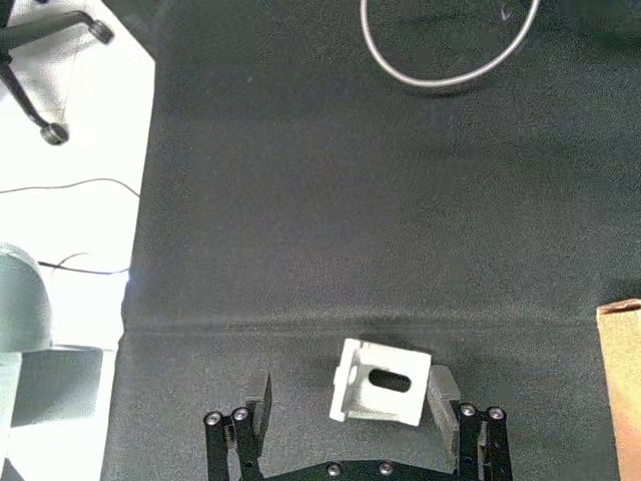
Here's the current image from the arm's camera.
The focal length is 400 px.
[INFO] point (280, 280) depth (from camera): 23.0 cm.
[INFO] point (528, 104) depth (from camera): 22.2 cm.
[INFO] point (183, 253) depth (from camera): 24.6 cm.
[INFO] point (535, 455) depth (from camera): 18.6 cm.
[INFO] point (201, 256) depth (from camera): 24.3 cm.
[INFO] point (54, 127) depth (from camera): 119.5 cm.
